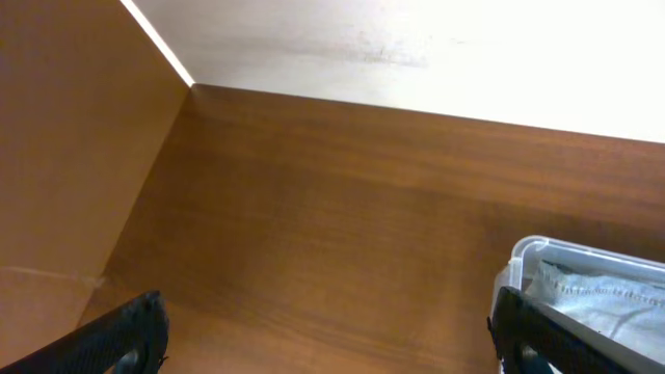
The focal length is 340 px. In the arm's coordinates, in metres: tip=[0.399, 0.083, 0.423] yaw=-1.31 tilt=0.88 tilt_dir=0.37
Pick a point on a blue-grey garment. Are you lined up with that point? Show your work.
Blue-grey garment: pixel (610, 302)
Spot straight below the gripper: (374, 330)
Gap right in the picture ≈ 0.269 m
Gap up in the picture ≈ 0.027 m
Picture right, in the arm's axes = (cos(yaw), sin(yaw)) = (cos(-1.31), sin(-1.31)) = (0.258, -0.966)
Picture up, in the arm's axes = (-sin(yaw), cos(yaw)) = (0.966, 0.258)
Move = gap right * picture right + gap up * picture up = 0.269 * (0.258, -0.966) + 0.027 * (0.966, 0.258) = (0.095, -0.253) m
Target = tip + move = (0.399, 0.083) + (0.095, -0.253) = (0.494, -0.170) m
Distance to move = sqrt(0.095^2 + (-0.253)^2) = 0.270 m
Lined up (within 0.02 m)? 0.270 >= 0.02, so no
